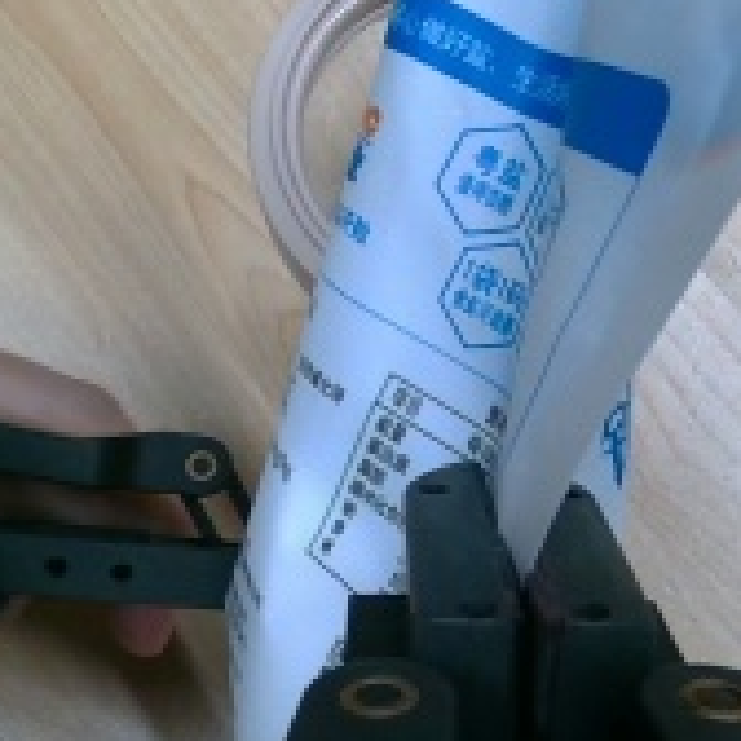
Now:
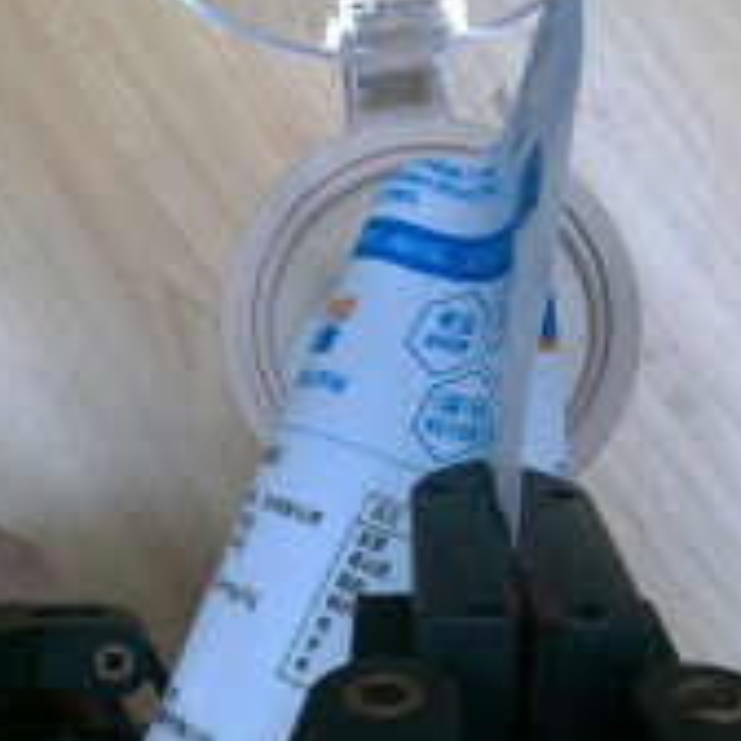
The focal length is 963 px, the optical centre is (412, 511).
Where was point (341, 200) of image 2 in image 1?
[366, 11]
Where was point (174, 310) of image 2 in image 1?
[193, 202]
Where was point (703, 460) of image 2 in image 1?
out of view
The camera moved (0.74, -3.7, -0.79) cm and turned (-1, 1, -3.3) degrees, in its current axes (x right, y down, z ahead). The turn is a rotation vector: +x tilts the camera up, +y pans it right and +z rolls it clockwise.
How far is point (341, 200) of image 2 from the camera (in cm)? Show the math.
Same point in image 1: (366, 11)
Lens distortion: small
With the camera's turn undone = (366, 11) rotated by (1, -1, 3.3) degrees = (378, -13)
Disparity in y = -13 - 200 = -213 px
Pixels from centre = -13 - 511 = -524 px
Depth = (focal length * move down - pixels from centre * move ahead) / disparity = (963 * (-3.7) - (-524) * (-0.79)) / (-213) = (-3563.1 - 413.96) / (-213) = -3977.06 / (-213) = 18.7 cm
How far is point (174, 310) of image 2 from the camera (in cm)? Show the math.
Same point in image 1: (193, 202)
Lens distortion: small
With the camera's turn undone = (193, 202) rotated by (1, -1, 3.3) degrees = (193, 169)
Disparity in y = 169 - 310 = -141 px
Pixels from centre = 169 - 511 = -342 px
Depth = (focal length * move down - pixels from centre * move ahead) / disparity = (963 * (-3.7) - (-342) * (-0.79)) / (-141) = (-3563.1 - 270.18) / (-141) = -3833.28 / (-141) = 27.2 cm
